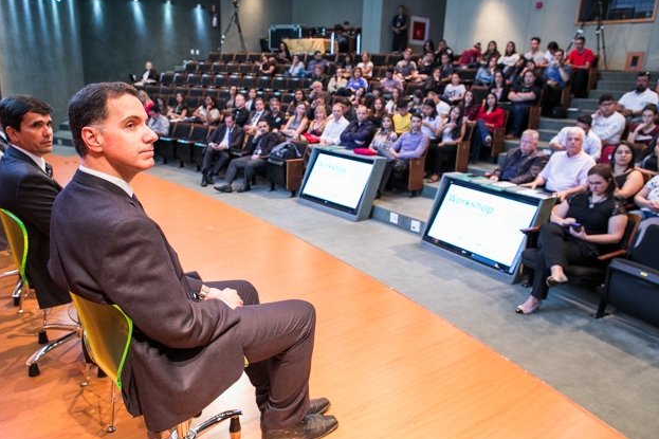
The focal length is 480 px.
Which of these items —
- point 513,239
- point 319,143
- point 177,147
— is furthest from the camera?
point 177,147

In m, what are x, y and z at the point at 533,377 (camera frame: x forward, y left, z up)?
(2.33, -0.98, -0.76)

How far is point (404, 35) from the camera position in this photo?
12323 mm

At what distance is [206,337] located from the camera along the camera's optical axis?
4.41 ft

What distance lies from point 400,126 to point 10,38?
7.42 m

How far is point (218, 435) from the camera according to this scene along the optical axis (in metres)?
1.85

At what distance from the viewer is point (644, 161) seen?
15.4 ft

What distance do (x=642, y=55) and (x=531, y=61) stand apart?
3.15 meters

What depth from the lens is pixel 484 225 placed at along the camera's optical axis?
3.89m

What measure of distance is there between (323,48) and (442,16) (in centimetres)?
381

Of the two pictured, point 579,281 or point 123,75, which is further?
point 123,75

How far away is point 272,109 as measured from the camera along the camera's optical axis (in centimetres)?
707

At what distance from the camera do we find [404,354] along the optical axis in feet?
8.06

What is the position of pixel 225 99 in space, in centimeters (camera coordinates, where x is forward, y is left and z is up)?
(984, 211, 243)

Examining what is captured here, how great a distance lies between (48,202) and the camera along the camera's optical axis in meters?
1.99

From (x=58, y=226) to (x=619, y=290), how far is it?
2987 mm

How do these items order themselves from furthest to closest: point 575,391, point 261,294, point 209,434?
point 261,294 > point 575,391 > point 209,434

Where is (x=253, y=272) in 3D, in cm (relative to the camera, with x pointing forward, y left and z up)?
(343, 54, -38)

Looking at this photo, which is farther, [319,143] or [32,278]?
[319,143]

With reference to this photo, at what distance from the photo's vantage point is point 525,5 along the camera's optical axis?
1035cm

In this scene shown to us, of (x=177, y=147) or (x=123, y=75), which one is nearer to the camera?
(x=177, y=147)

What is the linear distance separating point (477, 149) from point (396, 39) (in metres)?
7.17

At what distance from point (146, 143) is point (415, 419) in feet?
4.90
